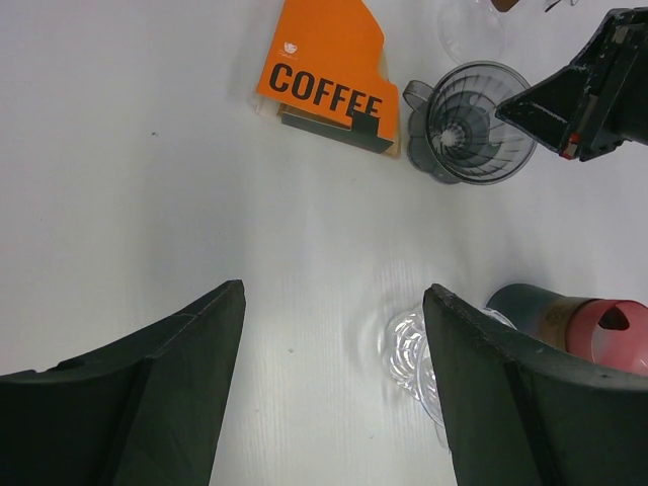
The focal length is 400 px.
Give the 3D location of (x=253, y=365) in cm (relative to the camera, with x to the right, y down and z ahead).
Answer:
(-7.0, 11.2, 36.5)

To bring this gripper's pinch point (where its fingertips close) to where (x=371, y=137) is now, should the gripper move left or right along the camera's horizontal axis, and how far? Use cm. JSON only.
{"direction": "right", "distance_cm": 3.7}

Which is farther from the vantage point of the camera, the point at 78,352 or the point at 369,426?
the point at 369,426

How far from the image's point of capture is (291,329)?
1.230 feet

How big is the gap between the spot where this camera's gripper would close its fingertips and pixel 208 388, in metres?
0.057

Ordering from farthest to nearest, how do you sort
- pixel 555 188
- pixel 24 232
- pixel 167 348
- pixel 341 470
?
1. pixel 555 188
2. pixel 341 470
3. pixel 24 232
4. pixel 167 348

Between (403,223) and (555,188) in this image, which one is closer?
(403,223)

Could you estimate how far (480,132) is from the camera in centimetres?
39.2

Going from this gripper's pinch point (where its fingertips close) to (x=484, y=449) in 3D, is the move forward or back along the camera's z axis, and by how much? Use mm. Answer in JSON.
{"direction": "back", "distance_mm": 60}

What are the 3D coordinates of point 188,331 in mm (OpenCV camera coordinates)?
(-34, 21, 96)

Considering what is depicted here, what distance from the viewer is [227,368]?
128 millimetres

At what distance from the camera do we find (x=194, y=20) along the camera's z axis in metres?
0.375

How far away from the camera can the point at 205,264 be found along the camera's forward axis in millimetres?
362

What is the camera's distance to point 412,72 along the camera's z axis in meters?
0.423

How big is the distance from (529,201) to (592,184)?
0.307 feet

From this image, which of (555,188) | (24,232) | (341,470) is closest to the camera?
(24,232)

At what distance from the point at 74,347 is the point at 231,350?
10.90 inches

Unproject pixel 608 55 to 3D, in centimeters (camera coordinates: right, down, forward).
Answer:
(18.7, -12.6, 26.2)

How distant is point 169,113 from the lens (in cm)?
36.4

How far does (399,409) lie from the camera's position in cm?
39.4

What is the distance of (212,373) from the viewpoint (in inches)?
4.47

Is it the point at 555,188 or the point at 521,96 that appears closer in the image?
the point at 521,96

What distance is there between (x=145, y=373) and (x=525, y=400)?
0.070m

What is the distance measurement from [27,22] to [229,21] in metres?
0.172

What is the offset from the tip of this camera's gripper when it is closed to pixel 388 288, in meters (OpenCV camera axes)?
(0.059, 0.026, 0.250)

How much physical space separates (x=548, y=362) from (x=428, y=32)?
44.2 centimetres

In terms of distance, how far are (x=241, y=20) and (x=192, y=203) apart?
0.187 metres
